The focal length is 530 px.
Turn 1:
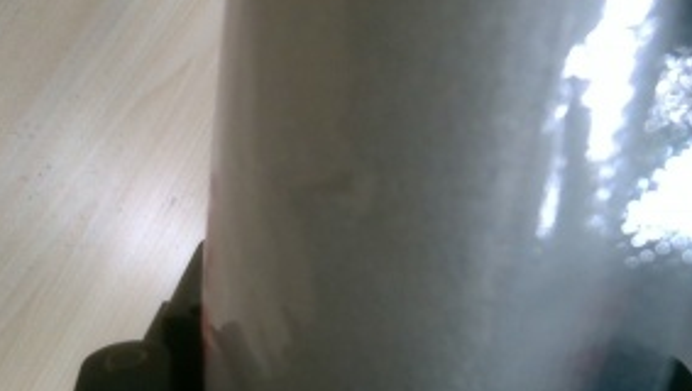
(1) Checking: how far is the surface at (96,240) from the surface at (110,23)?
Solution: About 11.6 cm, straight-line.
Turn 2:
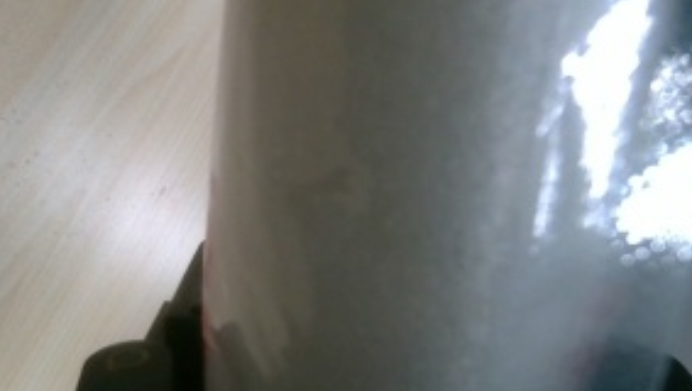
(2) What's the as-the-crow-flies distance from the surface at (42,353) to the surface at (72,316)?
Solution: Approximately 2.6 cm.
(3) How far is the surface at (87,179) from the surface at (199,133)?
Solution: Looks like 11.0 cm.
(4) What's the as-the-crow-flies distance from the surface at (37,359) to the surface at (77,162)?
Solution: roughly 12.6 cm
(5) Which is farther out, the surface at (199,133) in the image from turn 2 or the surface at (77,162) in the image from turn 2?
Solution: The surface at (199,133) in the image from turn 2 is the more distant one.
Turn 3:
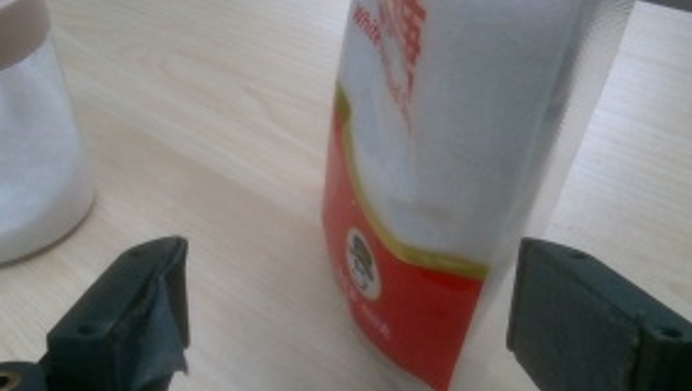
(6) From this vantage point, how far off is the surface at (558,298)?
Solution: It's 8.7 cm away.
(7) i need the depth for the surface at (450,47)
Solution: About 10.1 cm.
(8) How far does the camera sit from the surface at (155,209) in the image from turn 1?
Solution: Its depth is about 32.7 cm.
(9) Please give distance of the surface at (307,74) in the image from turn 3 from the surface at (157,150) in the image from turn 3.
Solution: Straight line: 11.1 cm.
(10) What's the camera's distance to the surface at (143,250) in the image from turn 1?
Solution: Estimated at 33.1 cm.
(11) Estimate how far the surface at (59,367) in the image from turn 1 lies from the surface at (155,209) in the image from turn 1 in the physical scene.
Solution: My estimate is 11.0 cm.
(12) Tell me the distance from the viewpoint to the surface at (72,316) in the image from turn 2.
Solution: I'd say 30.3 cm.
